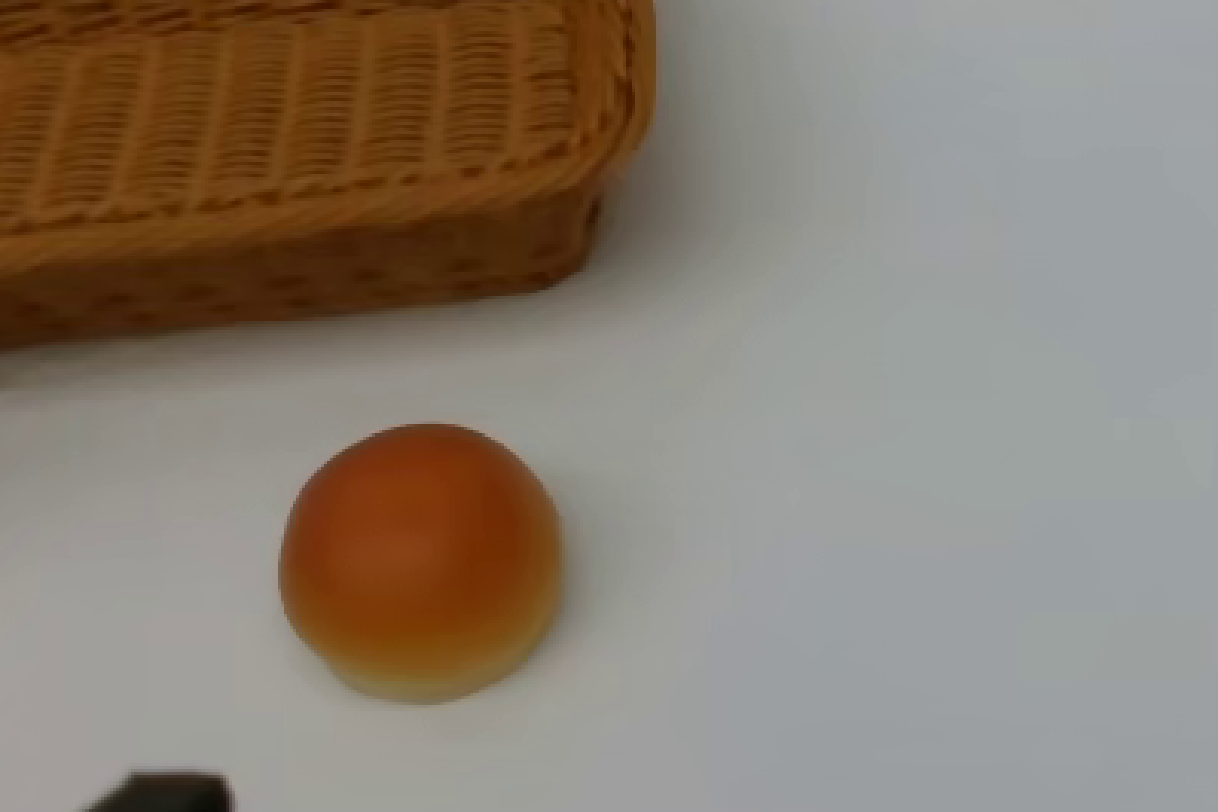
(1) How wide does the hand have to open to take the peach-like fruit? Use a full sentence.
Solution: The width of the peach-like fruit is 0.065 metres.
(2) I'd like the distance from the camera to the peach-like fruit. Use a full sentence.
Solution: The peach-like fruit has a depth from the camera of 0.422 metres.
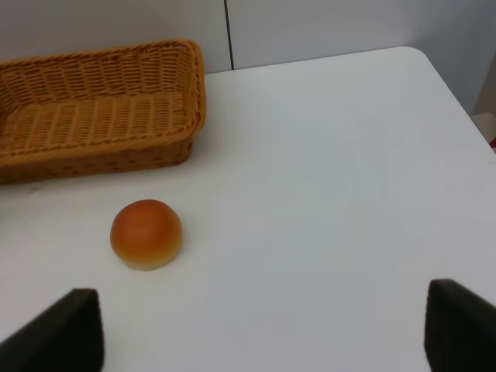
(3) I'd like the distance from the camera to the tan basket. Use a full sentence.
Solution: The tan basket has a depth from the camera of 0.507 metres.
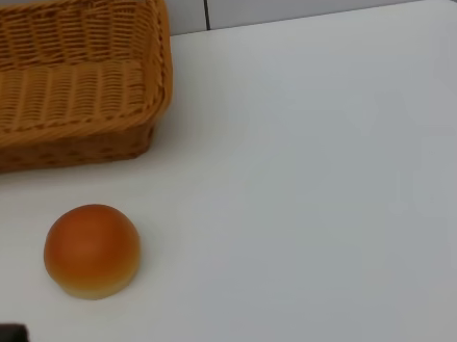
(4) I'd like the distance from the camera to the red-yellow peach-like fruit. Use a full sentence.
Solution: The red-yellow peach-like fruit has a depth from the camera of 0.422 metres.
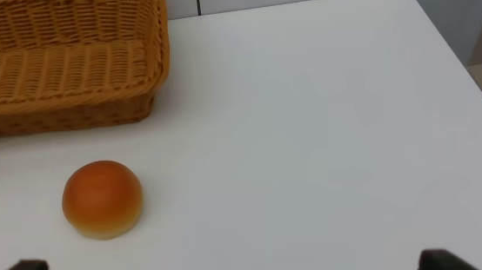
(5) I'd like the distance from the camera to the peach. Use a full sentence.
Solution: The peach has a depth from the camera of 0.422 metres.
